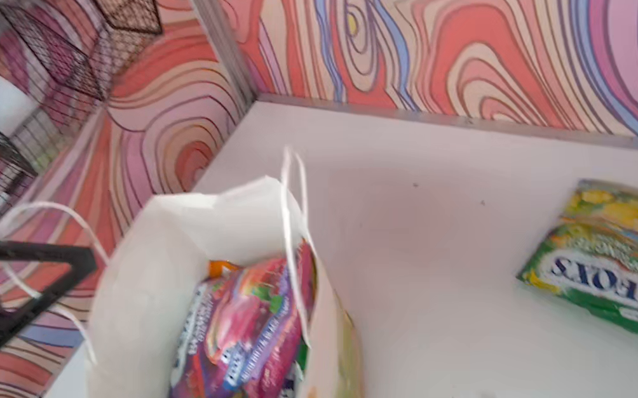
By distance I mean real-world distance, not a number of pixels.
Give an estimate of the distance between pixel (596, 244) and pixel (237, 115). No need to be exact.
Just about 678 mm.

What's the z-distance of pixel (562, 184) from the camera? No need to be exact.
Roughly 570 mm.

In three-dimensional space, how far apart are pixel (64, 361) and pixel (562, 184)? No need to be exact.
~788 mm

